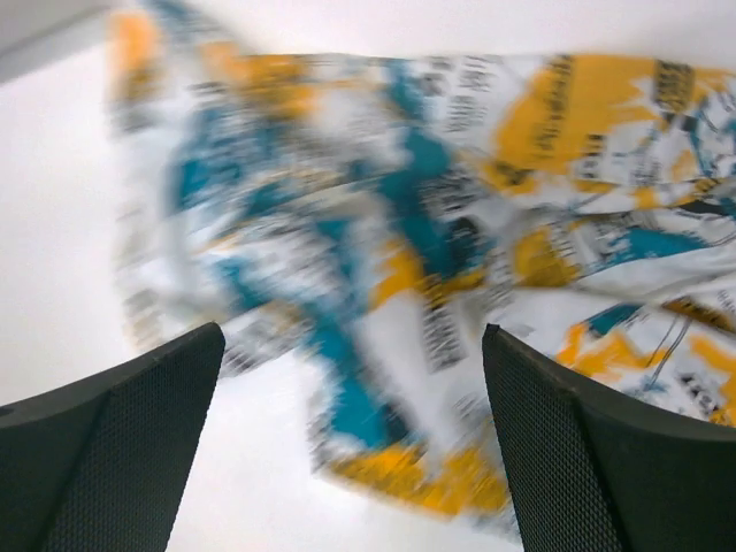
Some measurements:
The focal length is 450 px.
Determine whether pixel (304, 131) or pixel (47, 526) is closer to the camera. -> pixel (47, 526)
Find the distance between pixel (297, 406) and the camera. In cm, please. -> 35.2
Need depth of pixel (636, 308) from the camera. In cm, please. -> 28.2
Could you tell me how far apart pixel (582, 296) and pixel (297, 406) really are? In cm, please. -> 22.5
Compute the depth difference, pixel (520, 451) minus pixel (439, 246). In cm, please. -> -20.4
